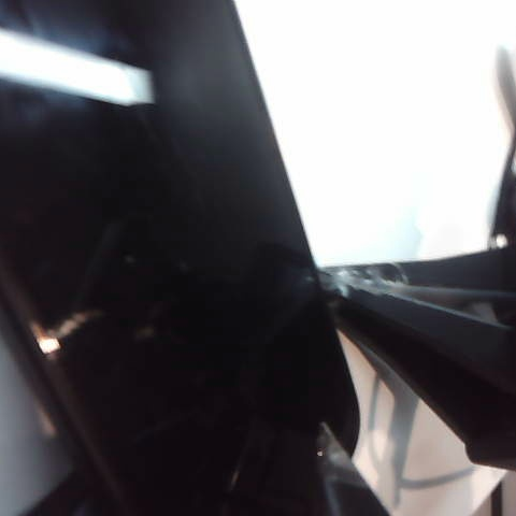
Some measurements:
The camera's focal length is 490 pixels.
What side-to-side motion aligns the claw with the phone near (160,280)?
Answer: left by 1.4 cm
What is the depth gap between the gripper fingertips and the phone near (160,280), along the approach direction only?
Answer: 2.5 cm
